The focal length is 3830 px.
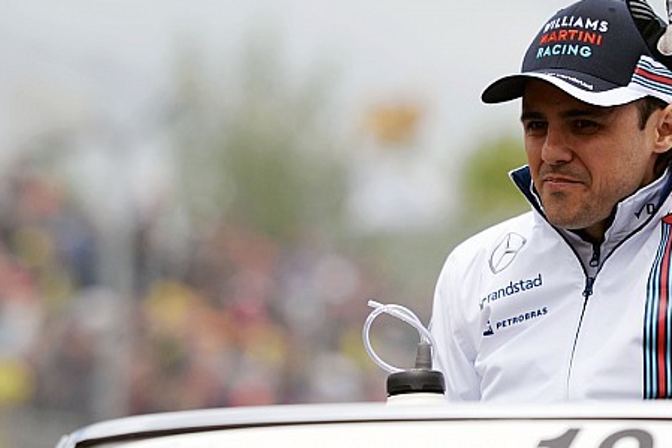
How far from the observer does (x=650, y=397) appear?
762cm

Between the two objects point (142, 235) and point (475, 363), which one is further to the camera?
point (142, 235)

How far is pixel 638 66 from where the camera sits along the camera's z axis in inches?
326

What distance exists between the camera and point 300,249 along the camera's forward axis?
33187 mm

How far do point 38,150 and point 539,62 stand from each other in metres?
15.1

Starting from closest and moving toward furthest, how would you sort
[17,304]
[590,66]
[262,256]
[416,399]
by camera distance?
1. [416,399]
2. [590,66]
3. [17,304]
4. [262,256]

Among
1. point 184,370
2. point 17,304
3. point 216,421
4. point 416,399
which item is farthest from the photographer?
point 184,370

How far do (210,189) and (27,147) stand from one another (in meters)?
49.3

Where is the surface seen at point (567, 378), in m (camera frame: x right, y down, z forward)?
(0.47, 0.32, 7.83)

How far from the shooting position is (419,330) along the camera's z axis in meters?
7.83

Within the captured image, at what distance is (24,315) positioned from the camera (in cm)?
2181

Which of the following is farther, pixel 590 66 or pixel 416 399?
pixel 590 66

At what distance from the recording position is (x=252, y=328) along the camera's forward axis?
28701 mm

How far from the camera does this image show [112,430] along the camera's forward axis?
5644mm

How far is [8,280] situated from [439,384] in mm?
14723

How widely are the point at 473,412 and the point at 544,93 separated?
3269 millimetres

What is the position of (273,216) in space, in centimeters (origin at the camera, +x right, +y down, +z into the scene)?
(-110, -13, 6706)

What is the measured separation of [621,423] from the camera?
5073mm

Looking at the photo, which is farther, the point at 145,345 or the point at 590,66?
the point at 145,345

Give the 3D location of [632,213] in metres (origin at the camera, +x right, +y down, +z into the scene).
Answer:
(0.63, -0.02, 8.09)

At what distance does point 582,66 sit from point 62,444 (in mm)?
2684

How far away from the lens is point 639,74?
827 cm

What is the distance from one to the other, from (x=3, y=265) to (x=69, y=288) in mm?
1260
